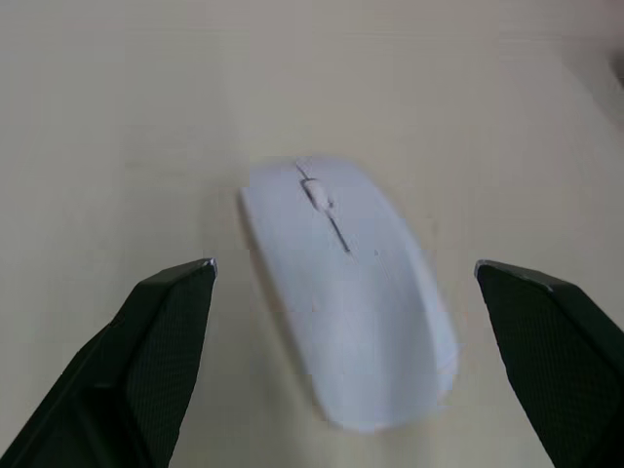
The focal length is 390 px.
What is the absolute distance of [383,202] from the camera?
0.165 m

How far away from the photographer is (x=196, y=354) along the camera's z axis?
3.27 inches

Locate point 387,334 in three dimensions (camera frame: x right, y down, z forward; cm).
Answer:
(2.4, 3.4, 12.7)

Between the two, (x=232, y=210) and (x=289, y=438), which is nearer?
(x=289, y=438)

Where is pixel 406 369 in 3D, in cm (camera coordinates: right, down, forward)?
(3.0, 4.5, 12.5)

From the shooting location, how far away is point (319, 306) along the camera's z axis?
0.133 m

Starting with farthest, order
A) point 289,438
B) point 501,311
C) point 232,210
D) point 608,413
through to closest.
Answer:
1. point 232,210
2. point 289,438
3. point 501,311
4. point 608,413

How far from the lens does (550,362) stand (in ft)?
0.232

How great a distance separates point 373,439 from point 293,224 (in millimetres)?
80

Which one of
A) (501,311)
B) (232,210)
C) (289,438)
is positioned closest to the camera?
(501,311)

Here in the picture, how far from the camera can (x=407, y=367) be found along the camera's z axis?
0.125 metres

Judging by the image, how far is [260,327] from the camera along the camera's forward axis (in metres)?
0.143

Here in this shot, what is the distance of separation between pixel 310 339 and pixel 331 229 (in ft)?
0.142

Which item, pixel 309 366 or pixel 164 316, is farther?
pixel 309 366

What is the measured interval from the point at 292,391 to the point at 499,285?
0.254 feet

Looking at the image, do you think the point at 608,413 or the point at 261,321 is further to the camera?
the point at 261,321

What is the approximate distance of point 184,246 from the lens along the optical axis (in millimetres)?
156

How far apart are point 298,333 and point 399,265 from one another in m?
0.044

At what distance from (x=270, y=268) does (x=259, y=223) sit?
0.065ft

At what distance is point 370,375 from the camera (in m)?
0.124

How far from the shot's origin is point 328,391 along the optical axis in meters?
0.125

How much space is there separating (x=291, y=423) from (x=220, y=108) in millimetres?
155

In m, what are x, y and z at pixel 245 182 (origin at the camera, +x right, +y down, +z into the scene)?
(-0.032, -0.022, 0.177)
